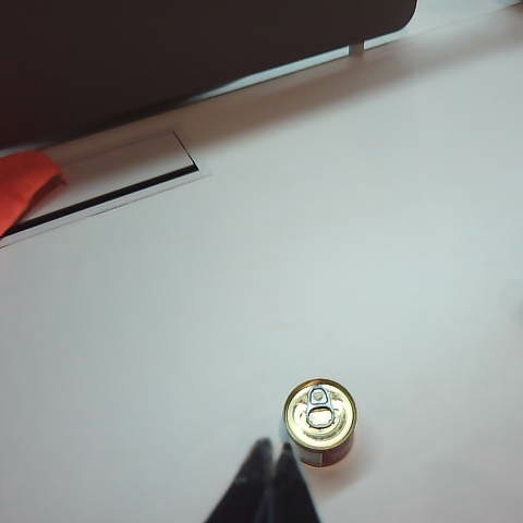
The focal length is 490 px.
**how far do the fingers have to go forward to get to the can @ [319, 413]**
198 mm

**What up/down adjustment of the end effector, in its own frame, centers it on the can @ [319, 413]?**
192 mm down

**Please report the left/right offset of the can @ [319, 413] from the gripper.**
5 mm to the right

